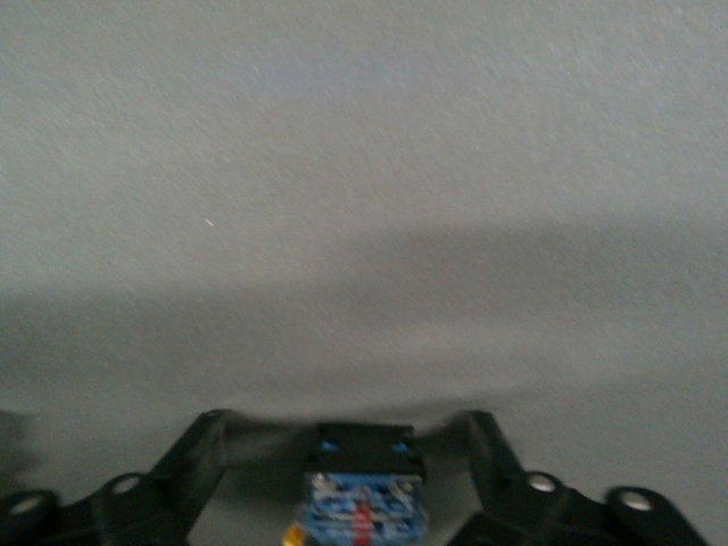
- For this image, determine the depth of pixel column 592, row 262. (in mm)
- Approximately 140 mm.
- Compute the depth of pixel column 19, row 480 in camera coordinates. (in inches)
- Approximately 6 in.
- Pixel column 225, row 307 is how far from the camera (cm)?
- Approximately 14 cm.
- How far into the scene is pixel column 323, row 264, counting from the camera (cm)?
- Approximately 14 cm.
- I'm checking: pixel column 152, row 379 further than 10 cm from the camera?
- Yes.
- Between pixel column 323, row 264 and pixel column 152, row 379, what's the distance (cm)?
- Approximately 7 cm.
